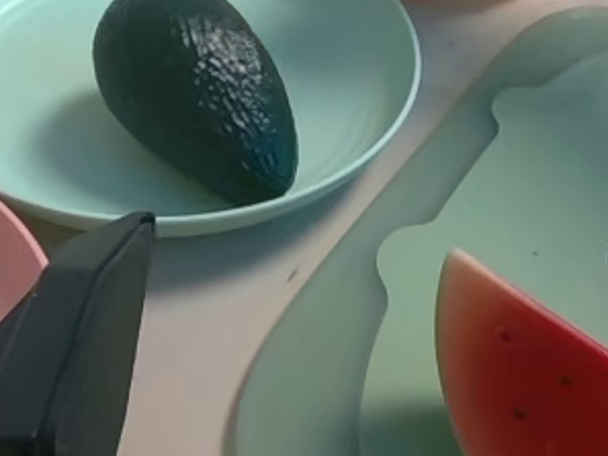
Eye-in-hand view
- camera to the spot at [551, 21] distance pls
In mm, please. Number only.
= 361
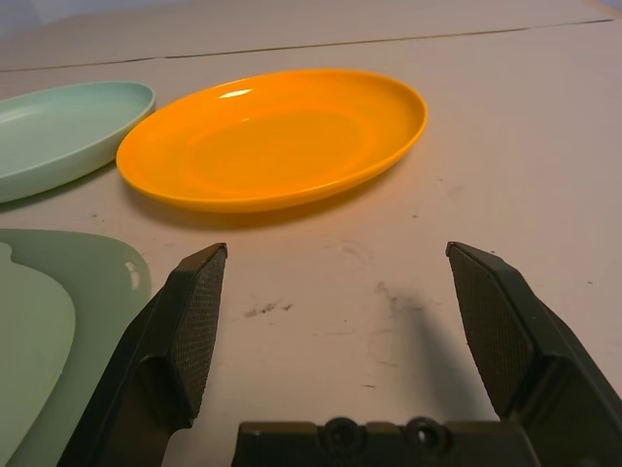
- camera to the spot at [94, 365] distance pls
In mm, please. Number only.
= 135
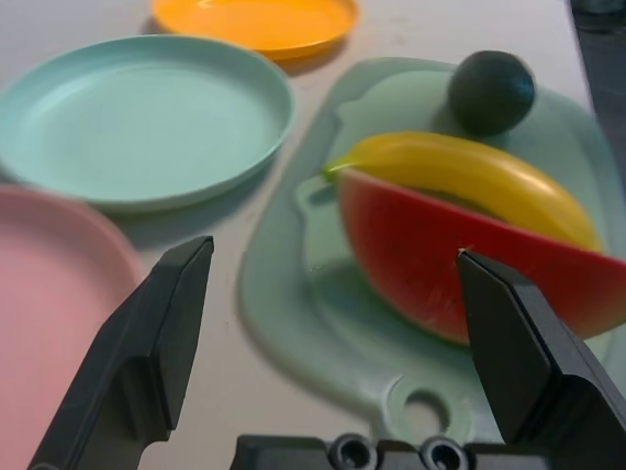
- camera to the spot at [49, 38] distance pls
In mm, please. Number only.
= 369
